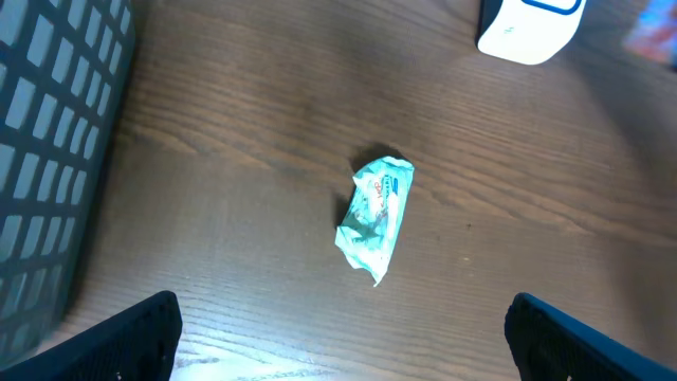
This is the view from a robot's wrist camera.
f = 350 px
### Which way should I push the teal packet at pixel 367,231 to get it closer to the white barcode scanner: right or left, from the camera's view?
Right

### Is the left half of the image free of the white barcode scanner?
Yes

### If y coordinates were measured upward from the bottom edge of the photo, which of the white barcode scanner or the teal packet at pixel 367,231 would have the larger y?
The white barcode scanner

